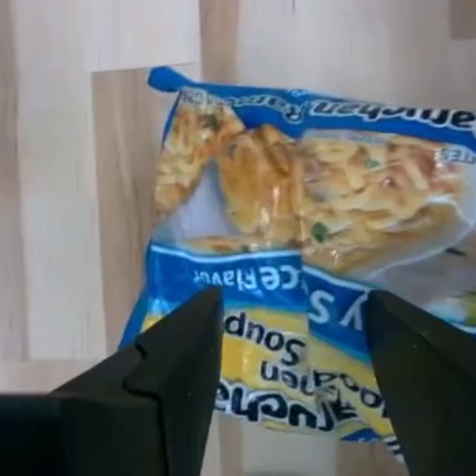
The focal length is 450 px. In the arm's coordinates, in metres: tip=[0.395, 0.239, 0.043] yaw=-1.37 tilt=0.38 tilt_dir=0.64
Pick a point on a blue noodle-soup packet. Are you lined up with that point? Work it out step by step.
Blue noodle-soup packet: pixel (366, 243)
Where the gripper would land: (300, 302)
Offset right in the picture ≈ 0.016 m
Offset up in the picture ≈ 0.015 m
Picture right, in the arm's axes = (cos(yaw), sin(yaw)) = (cos(-1.37), sin(-1.37)) = (0.199, -0.980)
Picture up, in the arm's axes = (-sin(yaw), cos(yaw)) = (0.980, 0.199)
Move = offset right · picture right + offset up · picture up = 0.016 · (0.199, -0.980) + 0.015 · (0.980, 0.199) = (0.018, -0.013) m
Target = tip + move = (0.395, 0.239) + (0.018, -0.013) = (0.413, 0.226) m
Length of the move = √(0.018² + (-0.013)²) = 0.022 m
Lined up (within 0.02 m)? 0.022 ≥ 0.02, so no
